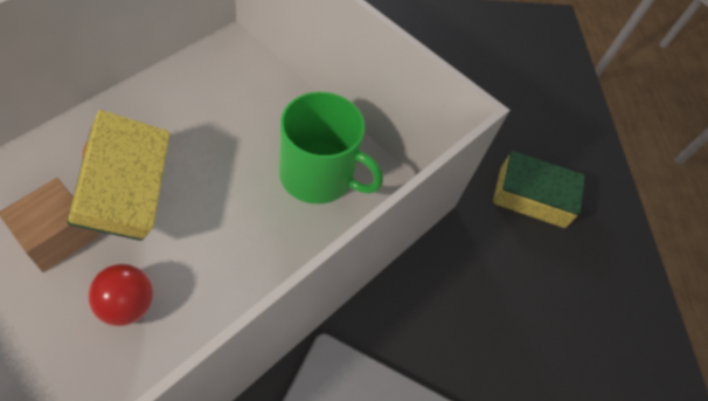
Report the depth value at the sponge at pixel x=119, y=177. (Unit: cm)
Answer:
Approximately 51.0 cm
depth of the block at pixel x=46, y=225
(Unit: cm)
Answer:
Approximately 51.4 cm
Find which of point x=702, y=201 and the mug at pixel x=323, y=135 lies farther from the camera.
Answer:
Point x=702, y=201
